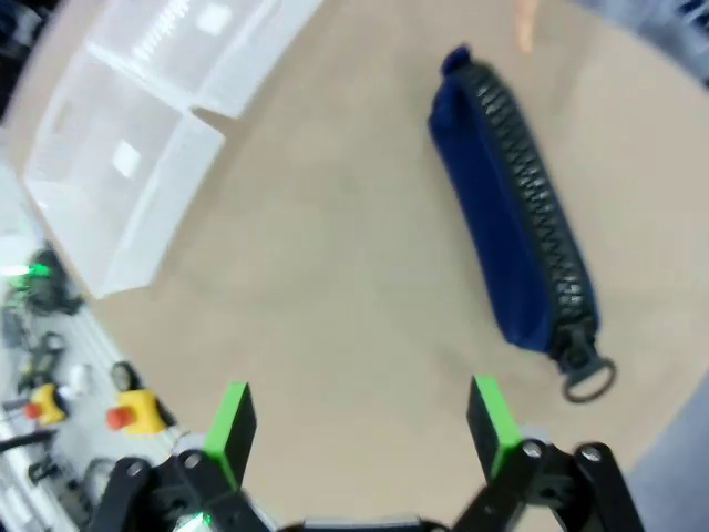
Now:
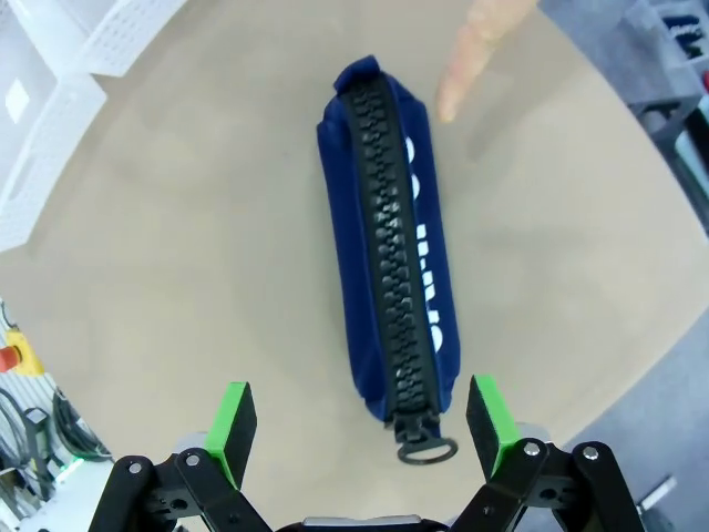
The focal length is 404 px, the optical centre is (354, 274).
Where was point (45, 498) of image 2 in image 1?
out of view
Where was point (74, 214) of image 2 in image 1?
[201, 247]
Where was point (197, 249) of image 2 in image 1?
[333, 252]
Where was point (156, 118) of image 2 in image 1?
[276, 145]
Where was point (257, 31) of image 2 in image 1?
[354, 60]
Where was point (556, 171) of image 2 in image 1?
[627, 118]
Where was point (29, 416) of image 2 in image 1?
hidden
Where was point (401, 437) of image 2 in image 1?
[566, 360]
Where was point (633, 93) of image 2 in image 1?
hidden
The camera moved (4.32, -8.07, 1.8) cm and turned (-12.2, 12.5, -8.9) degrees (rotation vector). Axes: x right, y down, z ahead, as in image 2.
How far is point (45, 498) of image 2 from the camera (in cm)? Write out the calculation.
In image 1: out of view, so can't triangulate
Depth by eye ≈ 59.9 cm
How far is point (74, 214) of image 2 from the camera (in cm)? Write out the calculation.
In image 1: (201, 247)
Lens distortion: too large to triangulate
Depth by eye ≈ 32.1 cm
